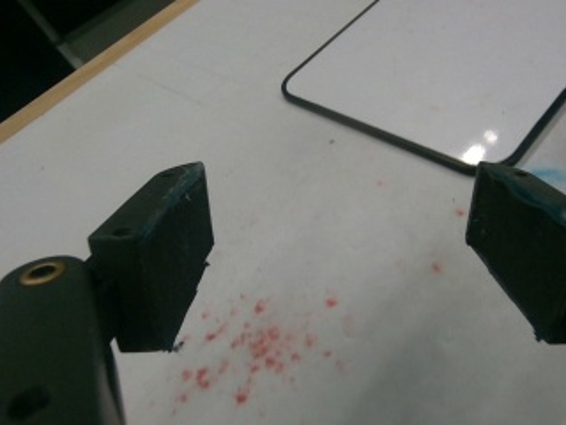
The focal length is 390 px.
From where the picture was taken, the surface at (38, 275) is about 0.08 metres away.
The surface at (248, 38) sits 0.33 metres from the camera.
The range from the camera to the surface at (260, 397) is 0.15 metres.
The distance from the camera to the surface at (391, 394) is 0.13 metres.
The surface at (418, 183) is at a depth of 0.18 metres.
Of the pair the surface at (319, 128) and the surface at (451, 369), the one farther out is the surface at (319, 128).
